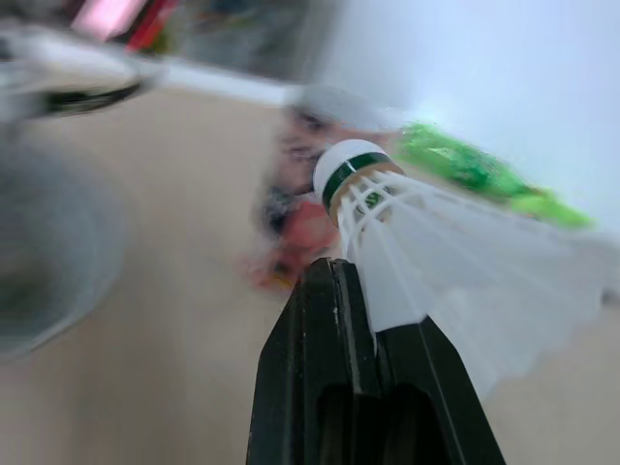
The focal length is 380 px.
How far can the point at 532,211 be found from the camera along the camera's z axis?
22.22 inches

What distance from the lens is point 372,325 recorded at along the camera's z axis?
2.55 inches

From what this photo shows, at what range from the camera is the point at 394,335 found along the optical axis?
0.063 meters

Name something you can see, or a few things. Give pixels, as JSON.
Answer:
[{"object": "shuttlecock", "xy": [436, 262]}]

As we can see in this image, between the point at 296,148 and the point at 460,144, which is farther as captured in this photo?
the point at 460,144

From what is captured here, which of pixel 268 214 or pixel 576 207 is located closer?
pixel 268 214

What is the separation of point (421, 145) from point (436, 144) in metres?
0.024

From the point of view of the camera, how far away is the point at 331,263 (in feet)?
0.255

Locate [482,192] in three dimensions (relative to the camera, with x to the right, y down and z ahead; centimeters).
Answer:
(29.6, -7.4, 64.4)

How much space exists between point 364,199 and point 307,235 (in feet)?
0.569

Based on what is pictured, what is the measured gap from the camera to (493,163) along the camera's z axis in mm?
644

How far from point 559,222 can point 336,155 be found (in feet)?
1.833

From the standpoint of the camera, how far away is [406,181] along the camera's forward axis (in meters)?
0.100

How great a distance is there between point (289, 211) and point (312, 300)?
0.198 metres

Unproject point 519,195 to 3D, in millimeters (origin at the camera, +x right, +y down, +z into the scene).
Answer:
(358, -69, 640)

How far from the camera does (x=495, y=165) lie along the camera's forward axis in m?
0.643

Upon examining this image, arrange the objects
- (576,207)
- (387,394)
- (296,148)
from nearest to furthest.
(387,394)
(296,148)
(576,207)

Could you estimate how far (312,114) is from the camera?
0.699 feet
